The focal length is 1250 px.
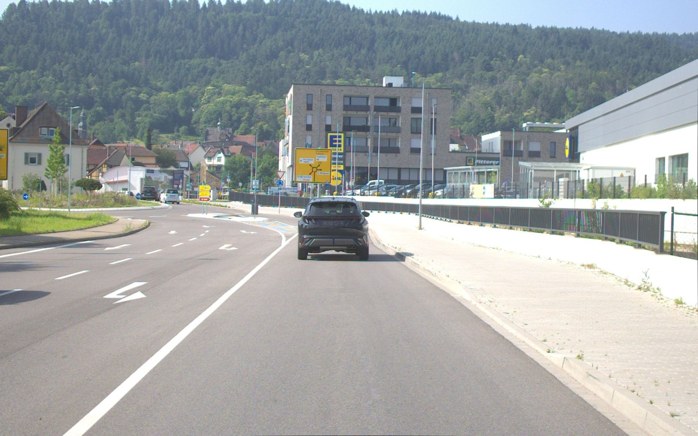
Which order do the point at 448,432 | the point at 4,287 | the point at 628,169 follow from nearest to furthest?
the point at 448,432 → the point at 4,287 → the point at 628,169

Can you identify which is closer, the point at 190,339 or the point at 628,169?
the point at 190,339

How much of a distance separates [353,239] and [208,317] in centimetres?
1518

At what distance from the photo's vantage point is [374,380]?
10.8 meters

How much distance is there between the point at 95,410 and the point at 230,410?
1.00m

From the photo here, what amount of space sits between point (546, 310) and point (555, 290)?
3.54 metres

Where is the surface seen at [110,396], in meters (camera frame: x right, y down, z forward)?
(-1.85, 1.43, 9.77)

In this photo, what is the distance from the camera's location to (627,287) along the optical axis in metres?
22.3

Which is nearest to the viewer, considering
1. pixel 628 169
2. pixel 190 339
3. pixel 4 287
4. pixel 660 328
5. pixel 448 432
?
pixel 448 432

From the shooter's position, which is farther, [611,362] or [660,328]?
[660,328]

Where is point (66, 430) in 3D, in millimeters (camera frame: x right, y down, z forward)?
(-1892, 1456, 8413)

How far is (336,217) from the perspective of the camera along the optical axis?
3159cm

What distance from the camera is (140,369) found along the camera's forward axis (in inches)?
451

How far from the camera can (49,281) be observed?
24467 mm

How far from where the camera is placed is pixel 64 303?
18.9 metres

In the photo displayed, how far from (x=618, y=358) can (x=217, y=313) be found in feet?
21.9

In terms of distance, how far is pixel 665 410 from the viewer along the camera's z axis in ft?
29.1

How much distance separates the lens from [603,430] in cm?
860

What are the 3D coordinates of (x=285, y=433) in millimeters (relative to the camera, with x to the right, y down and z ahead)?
(-411, 1475, 8412)

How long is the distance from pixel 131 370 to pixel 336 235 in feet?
66.7

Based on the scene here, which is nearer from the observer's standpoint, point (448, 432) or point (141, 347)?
point (448, 432)

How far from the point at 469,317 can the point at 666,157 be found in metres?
56.5

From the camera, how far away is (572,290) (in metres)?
21.3
